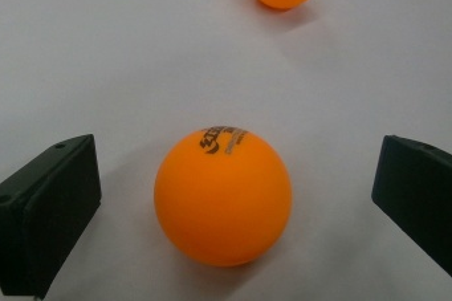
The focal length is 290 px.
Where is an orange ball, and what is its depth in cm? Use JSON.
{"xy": [223, 184], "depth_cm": 6.9}
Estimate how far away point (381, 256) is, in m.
0.10
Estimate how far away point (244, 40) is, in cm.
14.9
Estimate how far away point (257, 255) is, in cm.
7.8
